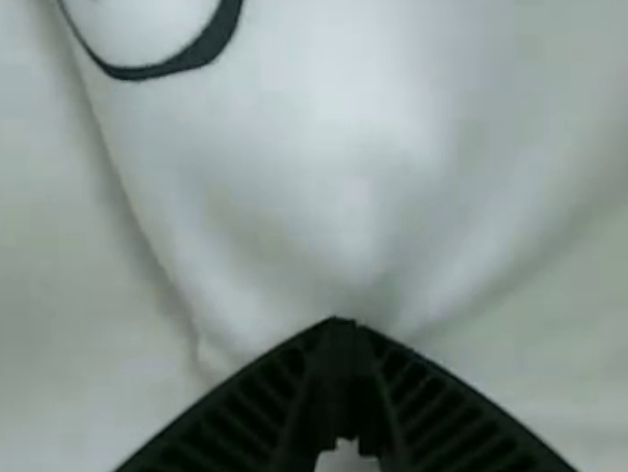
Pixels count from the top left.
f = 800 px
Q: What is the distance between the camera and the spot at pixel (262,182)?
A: The camera is 0.142 m from the spot at pixel (262,182).
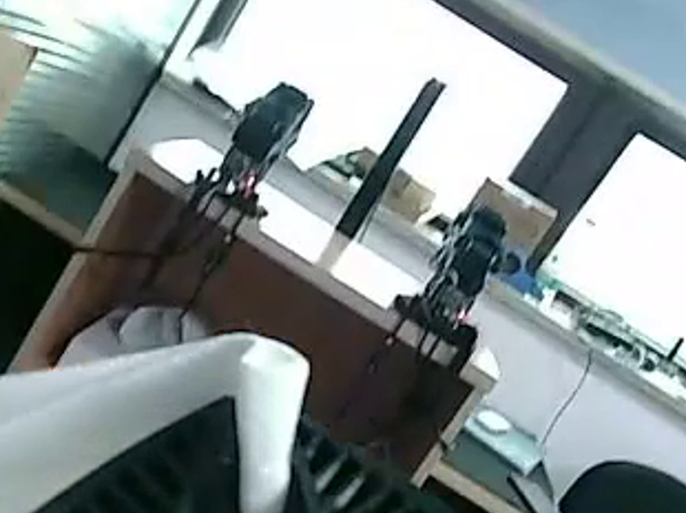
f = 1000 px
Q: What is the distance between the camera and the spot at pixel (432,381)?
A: The camera is 1.404 m from the spot at pixel (432,381).
